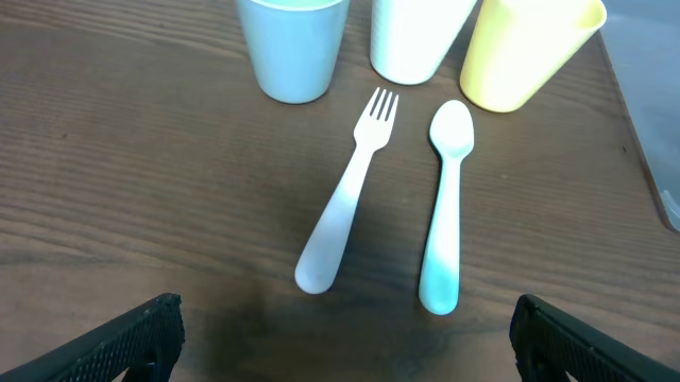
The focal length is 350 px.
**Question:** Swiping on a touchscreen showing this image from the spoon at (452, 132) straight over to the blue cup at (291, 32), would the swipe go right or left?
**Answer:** left

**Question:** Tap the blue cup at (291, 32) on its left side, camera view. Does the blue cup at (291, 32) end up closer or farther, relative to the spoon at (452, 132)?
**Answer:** closer

